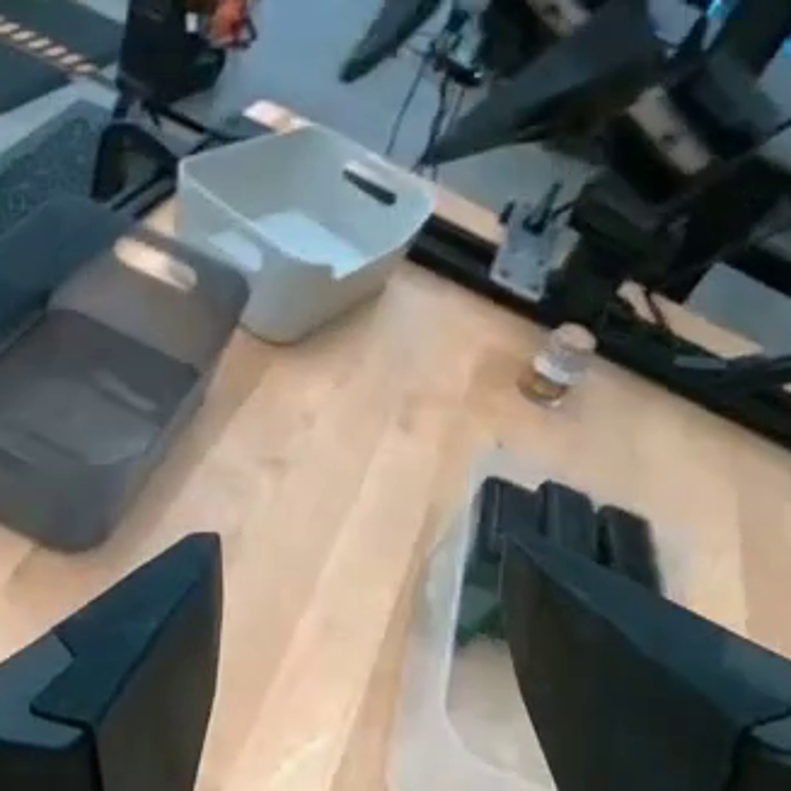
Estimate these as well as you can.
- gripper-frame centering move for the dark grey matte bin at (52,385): Left by 15.8 centimetres; down by 7.7 centimetres.
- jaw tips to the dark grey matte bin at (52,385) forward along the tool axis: 37.4 centimetres.
